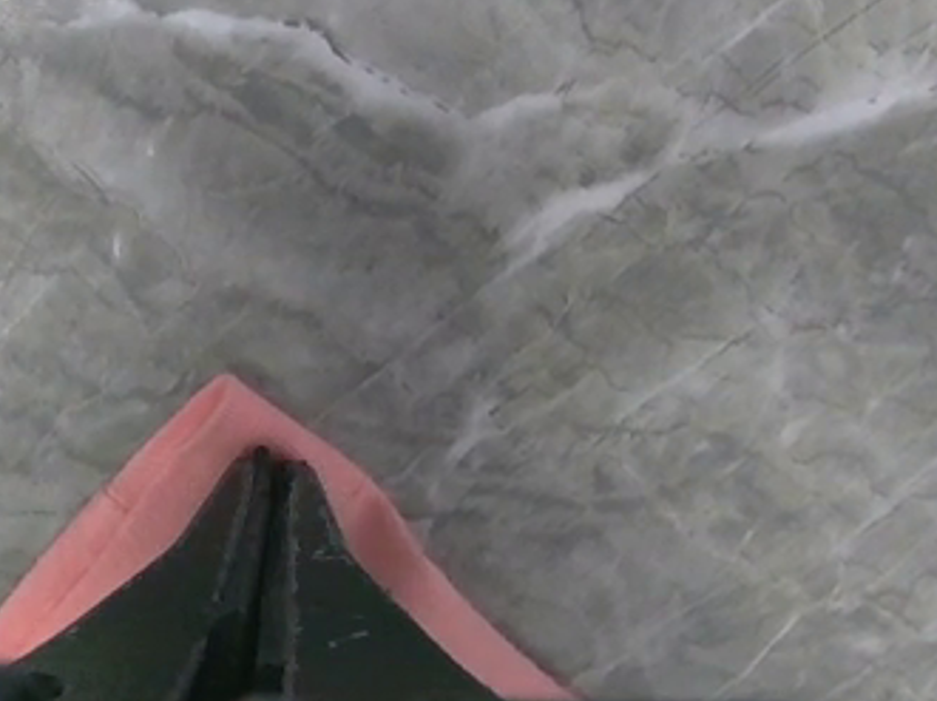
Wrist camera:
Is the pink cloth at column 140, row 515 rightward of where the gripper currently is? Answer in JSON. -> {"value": false}
